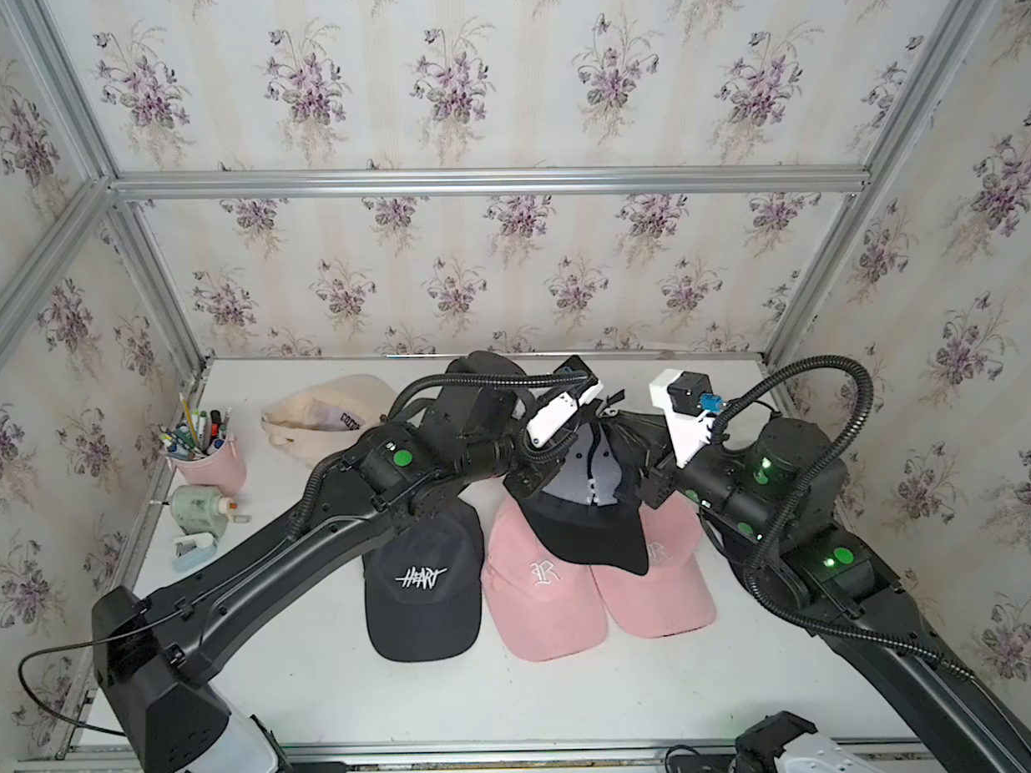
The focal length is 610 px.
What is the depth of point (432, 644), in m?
0.877
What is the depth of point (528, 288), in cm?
117.0
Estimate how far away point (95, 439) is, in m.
0.964
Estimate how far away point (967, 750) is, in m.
0.429
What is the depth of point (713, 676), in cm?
84.6
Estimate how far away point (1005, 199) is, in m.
0.771
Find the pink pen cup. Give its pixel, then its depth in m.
(199, 446), 0.991 m
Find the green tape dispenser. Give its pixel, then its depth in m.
(198, 509), 0.925 m
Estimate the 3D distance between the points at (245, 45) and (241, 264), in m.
0.376
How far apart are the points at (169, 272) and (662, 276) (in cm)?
91.6
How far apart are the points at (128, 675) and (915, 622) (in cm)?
60.2
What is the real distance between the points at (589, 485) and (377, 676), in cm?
39.7
